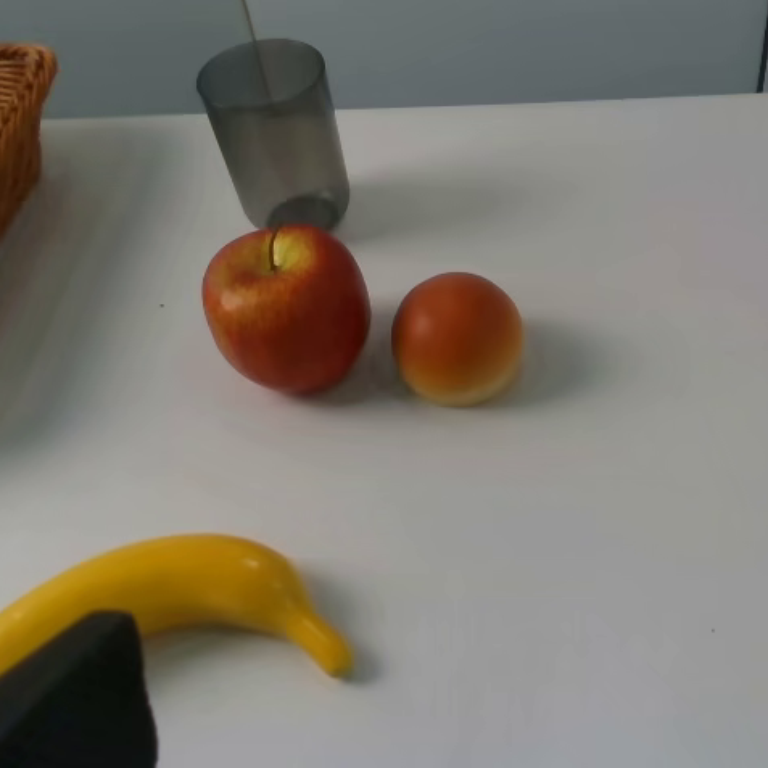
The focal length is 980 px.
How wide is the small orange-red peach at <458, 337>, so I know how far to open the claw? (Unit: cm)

6.2 cm.

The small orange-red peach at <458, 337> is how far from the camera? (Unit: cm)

45.5 cm.

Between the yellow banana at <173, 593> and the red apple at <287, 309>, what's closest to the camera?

The yellow banana.

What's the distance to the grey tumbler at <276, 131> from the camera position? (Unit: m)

0.522 m.

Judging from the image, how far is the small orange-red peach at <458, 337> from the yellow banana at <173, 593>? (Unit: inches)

6.5 in.

